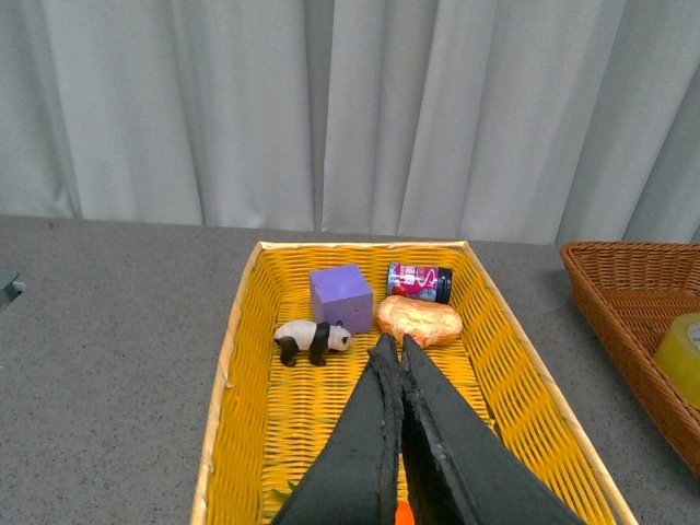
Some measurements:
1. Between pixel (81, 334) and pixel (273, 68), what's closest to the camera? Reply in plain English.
Pixel (81, 334) is in front.
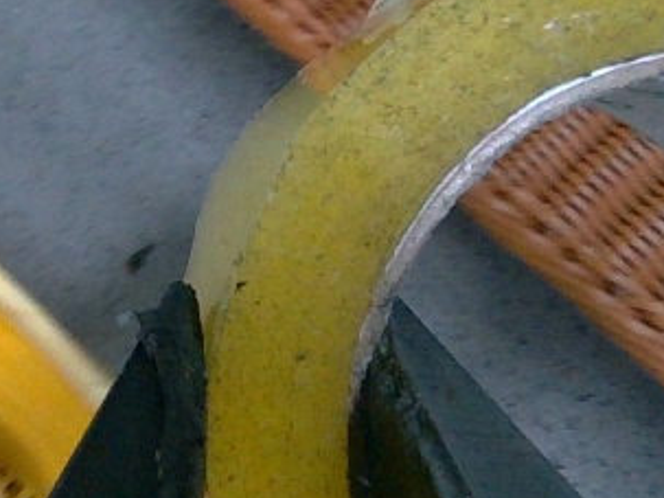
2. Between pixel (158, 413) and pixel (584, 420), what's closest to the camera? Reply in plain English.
Pixel (158, 413) is in front.
